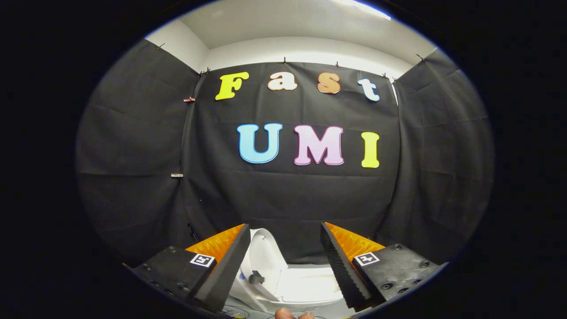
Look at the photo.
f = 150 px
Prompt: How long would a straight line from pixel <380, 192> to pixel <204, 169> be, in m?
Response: 1.447 metres.

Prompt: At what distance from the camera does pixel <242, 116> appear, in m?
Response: 1.052 metres.

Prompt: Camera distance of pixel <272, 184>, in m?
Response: 1.001 metres.

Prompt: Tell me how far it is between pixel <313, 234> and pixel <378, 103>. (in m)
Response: 1.427 metres.

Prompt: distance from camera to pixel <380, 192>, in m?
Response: 1.011 metres.

